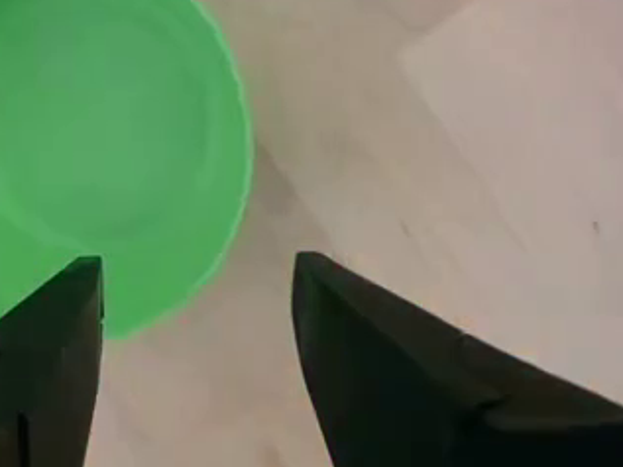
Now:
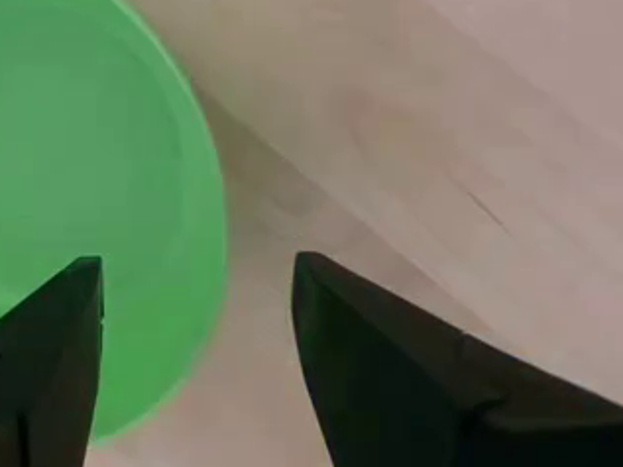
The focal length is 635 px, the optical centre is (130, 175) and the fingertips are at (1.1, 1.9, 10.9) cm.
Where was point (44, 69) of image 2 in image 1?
[117, 55]
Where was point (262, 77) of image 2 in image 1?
[283, 108]
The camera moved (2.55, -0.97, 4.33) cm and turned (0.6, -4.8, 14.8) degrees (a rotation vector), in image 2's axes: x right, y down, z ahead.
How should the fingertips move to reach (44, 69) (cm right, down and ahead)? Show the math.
In image 1: (117, 55)
Lens distortion: small
Without the rotation = (117, 55) rotated by (-0.6, 4.8, -14.8) degrees = (140, 62)
Disparity in x = 140 - 44 = 96 px
Pixels from centre = 140 - 130 = 10 px
Depth = (focal length * move right - pixels from centre * move ahead) / disparity = (635 * 2.55 - 10 * 4.33) / 96 = (1619.25 - 43.3) / 96 = 1575.95 / 96 = 16.4 cm
Right of the camera = (x - centre x) * depth / focal length = (44 - 130) * 16.4 / 635 = -2.2 cm
Down from the camera = (y - centre y) * depth / focal length = (69 - 175) * 16.4 / 635 = -2.7 cm
From the fingertips = (right, down, depth) - fingertips = (-2.2, -2.7, 16.4) - (1.1, 1.9, 10.9) = (-3.3, -4.6, 5.5) cm
Is that point where the fingertips would close? no
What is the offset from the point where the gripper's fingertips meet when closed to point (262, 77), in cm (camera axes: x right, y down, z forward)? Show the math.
In image 1: (283, 108)
Lens distortion: small
Without the rotation = (283, 108) rotated by (-0.6, 4.8, -14.8) degrees = (318, 69)
Disparity in x = 318 - 262 = 56 px
Pixels from centre = 318 - 130 = 188 px
Depth = (focal length * move right - pixels from centre * move ahead) / disparity = (635 * 2.55 - 188 * 4.33) / 56 = (1619.25 - 814.04) / 56 = 805.21 / 56 = 14.4 cm
Right of the camera = (x - centre x) * depth / focal length = (262 - 130) * 14.4 / 635 = 3.0 cm
Down from the camera = (y - centre y) * depth / focal length = (77 - 175) * 14.4 / 635 = -2.2 cm
From the fingertips = (right, down, depth) - fingertips = (3.0, -2.2, 14.4) - (1.1, 1.9, 10.9) = (1.9, -4.1, 3.5) cm
Is that point where the fingertips would close? no
